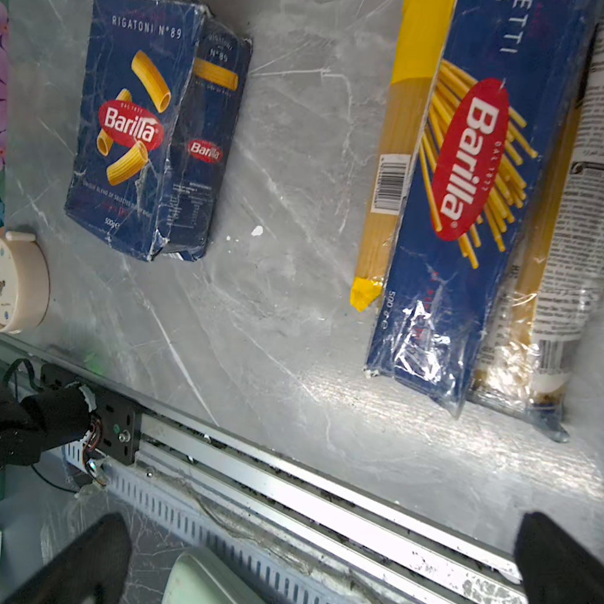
[request] Ranking the objects by how close they appear to the image's bottom edge, closest first, does the red logo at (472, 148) rank above the white clock?
[reply] no
[request] Seen by the camera, which item is not farther left, the red logo or the white clock?
[reply] the red logo
[request] To drag the box at (167, 60) toward the centre of the photo, which way should it be pulled, right or left?
[reply] right
[request] Cutting a strip off one side of this photo to lose the red logo but keep the white clock, which side should I cut, right or left?
[reply] right
[request] If the camera turned away from the box at (167, 60) by mistake, from which edge of the view would the box at (167, 60) leave, left or right?
[reply] left
[request] When sorting by increasing size, is it an error if the box at (167, 60) comes earlier than the red logo?
[reply] yes
